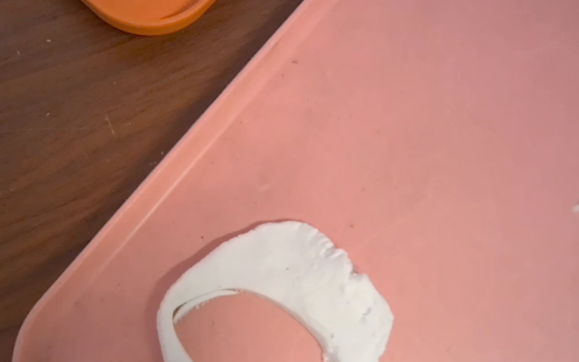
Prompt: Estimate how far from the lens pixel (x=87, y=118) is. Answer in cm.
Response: Close to 17.3 centimeters.

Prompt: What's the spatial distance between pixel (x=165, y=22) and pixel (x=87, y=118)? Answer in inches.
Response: That's roughly 2.2 inches.

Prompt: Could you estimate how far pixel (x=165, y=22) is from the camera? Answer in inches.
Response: Close to 7.3 inches.

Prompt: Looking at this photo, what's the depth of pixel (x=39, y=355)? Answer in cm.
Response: About 14.2 centimeters.

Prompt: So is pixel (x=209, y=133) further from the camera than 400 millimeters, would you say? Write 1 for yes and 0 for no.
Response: 0

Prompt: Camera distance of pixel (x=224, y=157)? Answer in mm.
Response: Approximately 186 millimeters.

